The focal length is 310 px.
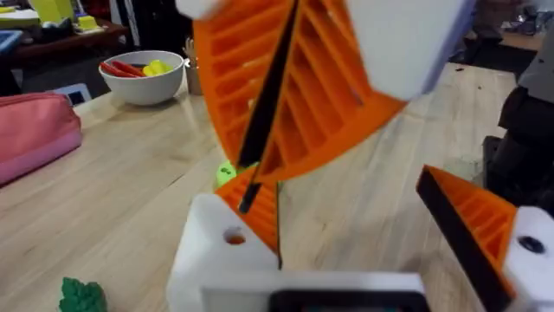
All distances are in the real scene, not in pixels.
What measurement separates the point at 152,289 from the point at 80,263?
88 millimetres

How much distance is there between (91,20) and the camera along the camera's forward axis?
142.4 cm

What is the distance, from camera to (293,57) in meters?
0.115

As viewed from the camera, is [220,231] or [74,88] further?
[74,88]

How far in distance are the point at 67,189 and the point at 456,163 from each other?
22.04 inches

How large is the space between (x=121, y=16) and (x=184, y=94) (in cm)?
251.1

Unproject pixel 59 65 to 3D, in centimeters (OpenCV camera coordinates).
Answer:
(-217.5, -94.6, 318.3)

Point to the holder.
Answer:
(194, 80)

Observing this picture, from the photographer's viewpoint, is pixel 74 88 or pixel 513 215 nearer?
pixel 513 215

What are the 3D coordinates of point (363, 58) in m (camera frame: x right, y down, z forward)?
(0.027, -0.031, 0.096)

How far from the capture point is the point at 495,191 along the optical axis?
41.0cm

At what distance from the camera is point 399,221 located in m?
0.385

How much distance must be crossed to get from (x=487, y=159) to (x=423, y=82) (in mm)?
463

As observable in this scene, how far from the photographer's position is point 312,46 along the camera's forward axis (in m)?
0.111

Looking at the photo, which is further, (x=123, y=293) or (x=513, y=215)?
(x=123, y=293)

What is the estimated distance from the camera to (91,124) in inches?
21.85

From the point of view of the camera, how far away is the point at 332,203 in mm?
407

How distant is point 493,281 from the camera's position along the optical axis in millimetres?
132
